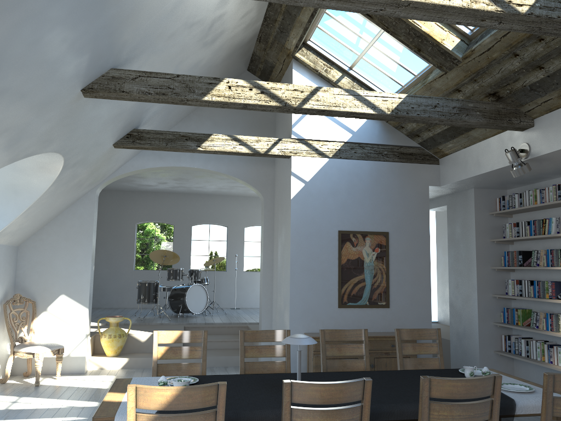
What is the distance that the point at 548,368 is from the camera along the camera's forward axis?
6.31m

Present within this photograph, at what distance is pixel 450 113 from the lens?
5.00m

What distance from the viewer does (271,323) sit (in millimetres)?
7625

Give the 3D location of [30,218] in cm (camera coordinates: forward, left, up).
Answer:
(638, 328, -11)

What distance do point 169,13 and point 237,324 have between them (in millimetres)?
6340

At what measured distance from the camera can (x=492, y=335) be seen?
694cm

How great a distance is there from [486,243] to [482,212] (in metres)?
0.46

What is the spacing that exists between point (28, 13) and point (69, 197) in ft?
13.9

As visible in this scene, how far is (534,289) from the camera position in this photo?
6327mm

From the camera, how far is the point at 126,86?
4390mm

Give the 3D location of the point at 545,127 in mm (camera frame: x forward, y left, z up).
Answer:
(5005, -2734, 849)

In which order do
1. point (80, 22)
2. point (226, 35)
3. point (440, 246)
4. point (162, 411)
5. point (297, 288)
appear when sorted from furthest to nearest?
1. point (440, 246)
2. point (297, 288)
3. point (226, 35)
4. point (80, 22)
5. point (162, 411)

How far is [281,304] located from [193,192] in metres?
6.29

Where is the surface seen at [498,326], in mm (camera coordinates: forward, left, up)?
(6871, -3088, -1647)

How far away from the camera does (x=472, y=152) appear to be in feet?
20.6

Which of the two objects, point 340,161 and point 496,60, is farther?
point 340,161

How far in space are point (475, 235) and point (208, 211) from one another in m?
7.42

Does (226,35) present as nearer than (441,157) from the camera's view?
Yes

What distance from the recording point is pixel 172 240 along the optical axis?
12.6m

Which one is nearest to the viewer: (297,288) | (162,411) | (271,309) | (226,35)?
(162,411)

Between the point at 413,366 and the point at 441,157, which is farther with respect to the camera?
the point at 441,157

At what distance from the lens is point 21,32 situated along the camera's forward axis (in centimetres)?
306

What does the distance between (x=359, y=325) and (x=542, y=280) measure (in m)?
2.51
